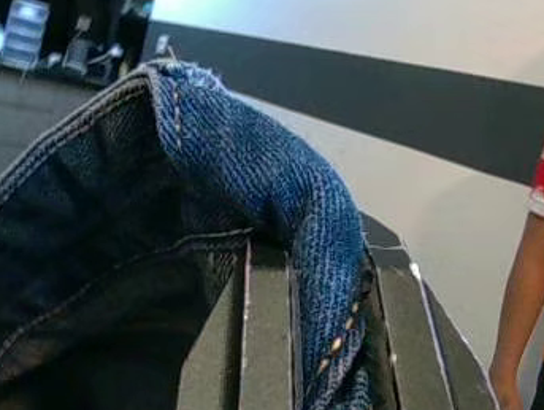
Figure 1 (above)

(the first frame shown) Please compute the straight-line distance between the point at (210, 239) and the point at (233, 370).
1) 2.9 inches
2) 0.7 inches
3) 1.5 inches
3)

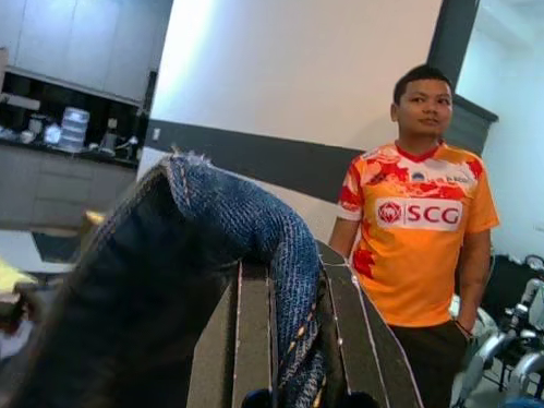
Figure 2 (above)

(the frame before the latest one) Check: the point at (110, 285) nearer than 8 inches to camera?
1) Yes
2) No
1)

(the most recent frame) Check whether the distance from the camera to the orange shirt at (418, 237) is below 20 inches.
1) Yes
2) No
2)

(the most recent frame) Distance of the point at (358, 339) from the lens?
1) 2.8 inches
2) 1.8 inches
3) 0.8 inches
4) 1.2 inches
1)

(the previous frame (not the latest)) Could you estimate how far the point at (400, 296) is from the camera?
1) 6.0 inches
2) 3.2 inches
2)

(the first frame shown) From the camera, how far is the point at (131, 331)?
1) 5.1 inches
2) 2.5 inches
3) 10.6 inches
1)

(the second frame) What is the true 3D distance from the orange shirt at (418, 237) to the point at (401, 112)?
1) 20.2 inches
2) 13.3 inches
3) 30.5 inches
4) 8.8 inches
2)

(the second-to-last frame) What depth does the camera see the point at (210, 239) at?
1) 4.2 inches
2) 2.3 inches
1)

